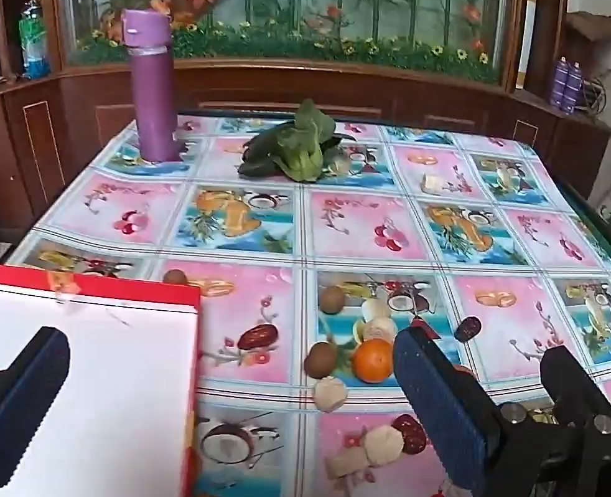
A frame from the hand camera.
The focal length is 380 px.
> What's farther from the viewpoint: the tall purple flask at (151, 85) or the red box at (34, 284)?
the tall purple flask
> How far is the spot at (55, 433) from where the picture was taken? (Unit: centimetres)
19.0 cm
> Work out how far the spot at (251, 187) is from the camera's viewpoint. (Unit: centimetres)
47.9 cm
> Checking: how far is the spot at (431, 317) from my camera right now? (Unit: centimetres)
33.3 cm
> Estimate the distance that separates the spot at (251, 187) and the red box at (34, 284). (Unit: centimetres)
28.9 cm
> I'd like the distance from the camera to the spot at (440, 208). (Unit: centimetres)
48.8 cm
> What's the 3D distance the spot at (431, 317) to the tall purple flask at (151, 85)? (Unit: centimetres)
44.1 cm
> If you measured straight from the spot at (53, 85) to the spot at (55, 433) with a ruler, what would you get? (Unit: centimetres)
140.1 cm
